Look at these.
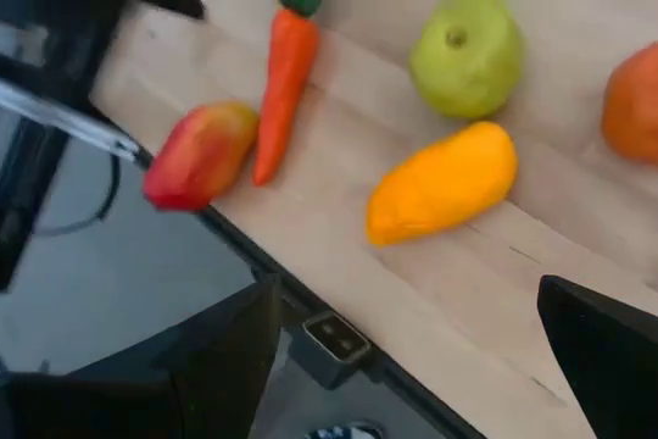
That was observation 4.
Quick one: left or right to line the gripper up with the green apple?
right
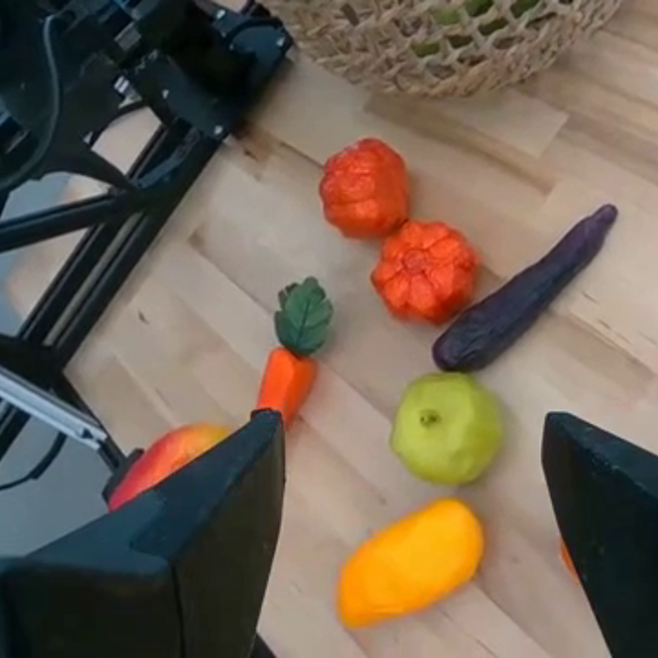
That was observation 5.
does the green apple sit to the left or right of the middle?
right
